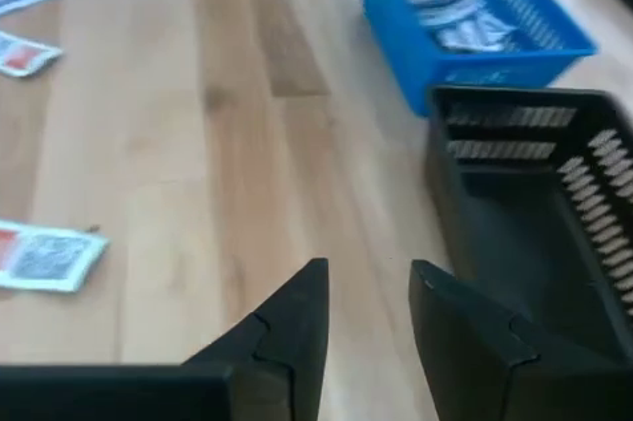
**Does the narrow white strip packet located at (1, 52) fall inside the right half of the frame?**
no

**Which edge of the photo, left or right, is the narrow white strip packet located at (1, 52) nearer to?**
left

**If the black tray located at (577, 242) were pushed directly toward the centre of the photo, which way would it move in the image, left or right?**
left

